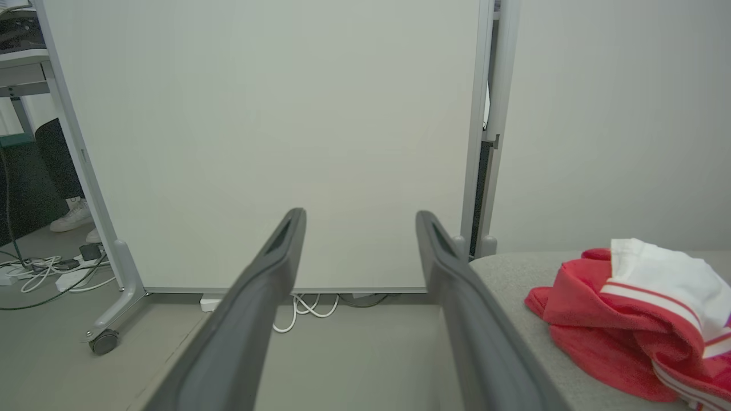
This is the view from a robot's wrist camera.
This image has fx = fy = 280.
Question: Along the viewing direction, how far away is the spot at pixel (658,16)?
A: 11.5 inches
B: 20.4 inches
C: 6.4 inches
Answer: B

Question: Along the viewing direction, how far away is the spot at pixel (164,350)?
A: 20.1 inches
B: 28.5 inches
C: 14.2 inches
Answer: B

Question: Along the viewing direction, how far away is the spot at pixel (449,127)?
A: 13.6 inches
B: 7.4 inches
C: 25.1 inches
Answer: C

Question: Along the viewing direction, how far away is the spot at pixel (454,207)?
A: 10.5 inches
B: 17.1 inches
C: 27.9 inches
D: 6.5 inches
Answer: C

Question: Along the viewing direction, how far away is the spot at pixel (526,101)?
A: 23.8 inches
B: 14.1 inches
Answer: A

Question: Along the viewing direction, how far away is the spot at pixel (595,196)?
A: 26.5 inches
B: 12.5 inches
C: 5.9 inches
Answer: A

